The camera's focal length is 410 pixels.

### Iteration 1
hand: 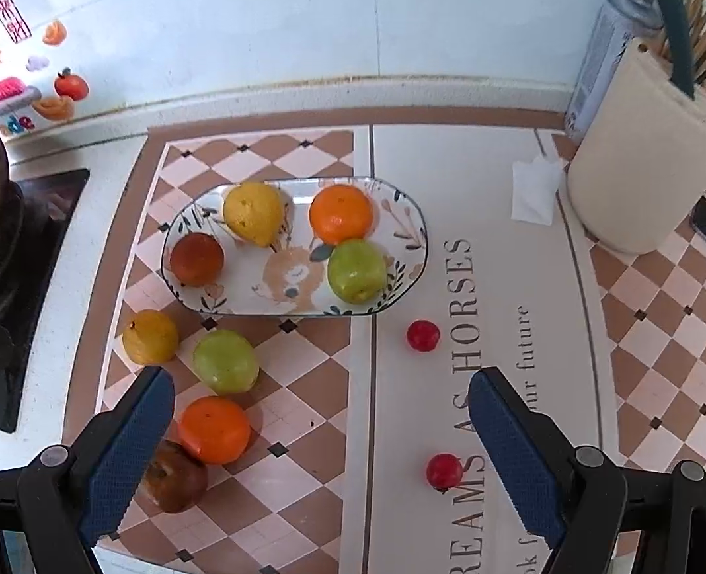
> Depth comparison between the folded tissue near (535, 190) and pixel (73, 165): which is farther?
pixel (73, 165)
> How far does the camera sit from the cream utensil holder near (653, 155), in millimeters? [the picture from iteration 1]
292

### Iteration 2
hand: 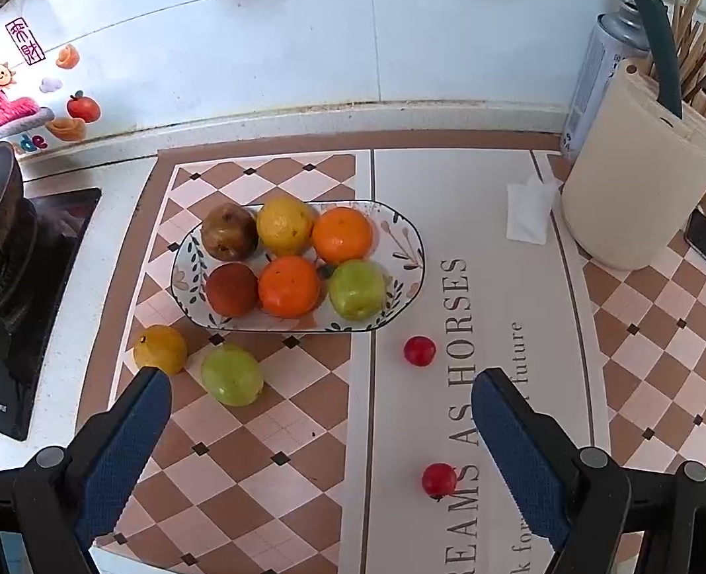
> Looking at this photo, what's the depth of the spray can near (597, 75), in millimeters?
368
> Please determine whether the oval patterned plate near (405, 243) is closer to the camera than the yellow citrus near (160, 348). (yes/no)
No.
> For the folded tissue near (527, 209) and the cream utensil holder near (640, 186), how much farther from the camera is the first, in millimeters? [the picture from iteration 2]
122
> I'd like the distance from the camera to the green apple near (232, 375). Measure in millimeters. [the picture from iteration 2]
355

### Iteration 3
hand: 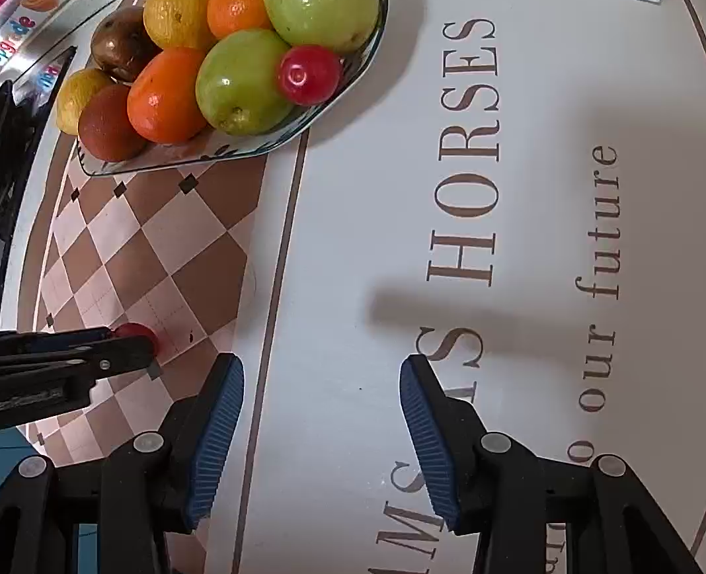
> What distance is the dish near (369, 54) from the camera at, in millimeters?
166
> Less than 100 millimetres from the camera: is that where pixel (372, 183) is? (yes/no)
No.
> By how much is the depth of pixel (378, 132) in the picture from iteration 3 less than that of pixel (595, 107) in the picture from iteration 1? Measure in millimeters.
208
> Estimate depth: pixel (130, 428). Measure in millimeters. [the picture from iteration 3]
235
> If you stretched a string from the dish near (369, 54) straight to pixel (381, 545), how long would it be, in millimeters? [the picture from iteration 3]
226
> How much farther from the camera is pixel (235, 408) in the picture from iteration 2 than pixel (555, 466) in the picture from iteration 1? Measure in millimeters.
316
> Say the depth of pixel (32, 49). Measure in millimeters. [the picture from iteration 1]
364
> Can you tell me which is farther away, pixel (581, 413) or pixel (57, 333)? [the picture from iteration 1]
pixel (57, 333)
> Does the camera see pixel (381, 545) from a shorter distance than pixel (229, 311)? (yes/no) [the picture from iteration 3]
Yes.
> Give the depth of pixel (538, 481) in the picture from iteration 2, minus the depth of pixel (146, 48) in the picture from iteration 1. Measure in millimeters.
-336
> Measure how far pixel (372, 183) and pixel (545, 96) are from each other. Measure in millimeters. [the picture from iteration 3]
95
